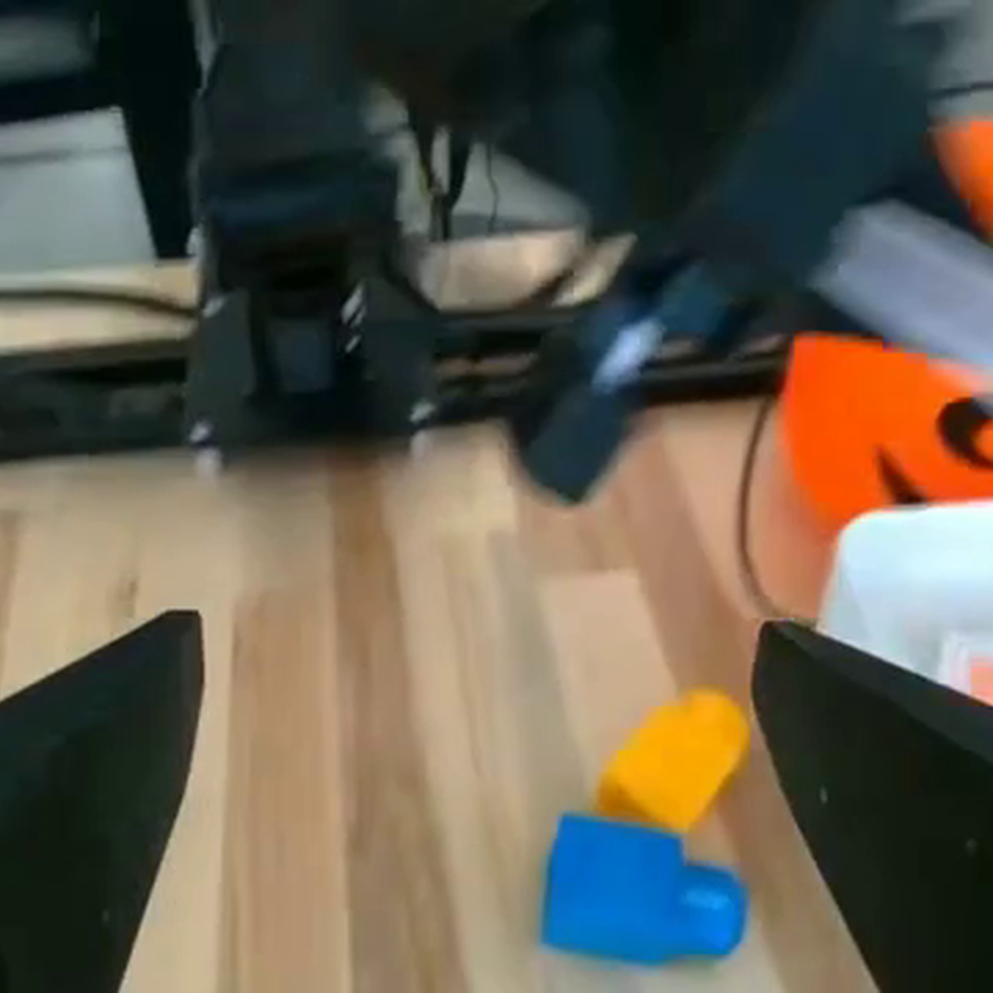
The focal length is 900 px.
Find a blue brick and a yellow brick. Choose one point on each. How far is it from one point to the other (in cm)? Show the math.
Blue brick: at (635, 889), depth ≈ 26.9 cm
Yellow brick: at (674, 751), depth ≈ 29.9 cm
Gap in the image plane ≈ 3.9 cm
Depth gap = 29.9 − 26.9 = 3.0 cm
Total distance = √(gap in the image plane² + depth gap²) = √(3.9² + 3.0²) = 4.9 cm
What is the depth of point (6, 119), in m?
0.721
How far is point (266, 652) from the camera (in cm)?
37.1
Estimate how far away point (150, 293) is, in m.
0.550
